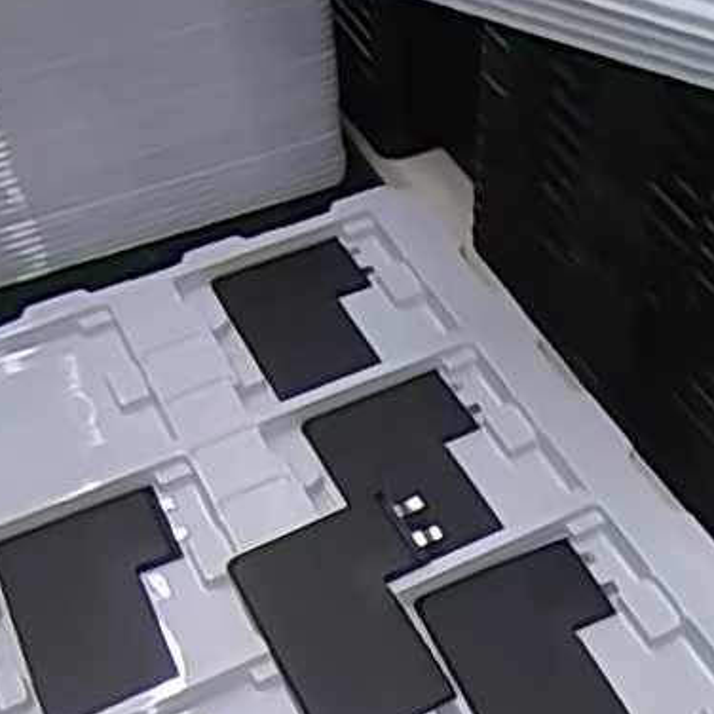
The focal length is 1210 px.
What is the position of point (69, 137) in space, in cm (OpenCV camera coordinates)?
(-12.3, -9.4, 53.9)

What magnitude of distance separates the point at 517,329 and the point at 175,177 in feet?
0.58

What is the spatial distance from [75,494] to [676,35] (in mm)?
282

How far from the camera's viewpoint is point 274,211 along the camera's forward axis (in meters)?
0.60

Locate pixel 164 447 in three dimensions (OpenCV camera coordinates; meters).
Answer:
(-0.076, 0.036, 0.485)

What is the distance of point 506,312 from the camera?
0.53m

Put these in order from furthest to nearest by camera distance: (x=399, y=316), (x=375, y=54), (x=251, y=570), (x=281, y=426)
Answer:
(x=375, y=54)
(x=399, y=316)
(x=281, y=426)
(x=251, y=570)

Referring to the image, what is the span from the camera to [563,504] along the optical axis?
17.72 inches

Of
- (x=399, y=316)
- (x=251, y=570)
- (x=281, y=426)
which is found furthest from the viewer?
(x=399, y=316)

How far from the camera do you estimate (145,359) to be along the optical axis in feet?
1.68

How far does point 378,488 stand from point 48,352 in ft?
0.57

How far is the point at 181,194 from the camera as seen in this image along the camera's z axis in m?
0.58

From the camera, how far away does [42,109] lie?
20.60 inches

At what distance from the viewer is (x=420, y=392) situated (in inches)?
19.94

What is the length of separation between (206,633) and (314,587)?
0.138 ft

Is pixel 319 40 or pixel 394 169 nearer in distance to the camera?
pixel 319 40

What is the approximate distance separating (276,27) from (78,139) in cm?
10.0

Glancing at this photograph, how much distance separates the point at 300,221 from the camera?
22.65 inches

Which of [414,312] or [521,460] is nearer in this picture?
[521,460]

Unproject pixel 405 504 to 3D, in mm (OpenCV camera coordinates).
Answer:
(18, 55, 450)

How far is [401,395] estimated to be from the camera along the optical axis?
0.50m

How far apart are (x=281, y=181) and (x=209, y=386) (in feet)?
0.46

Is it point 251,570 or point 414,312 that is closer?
point 251,570
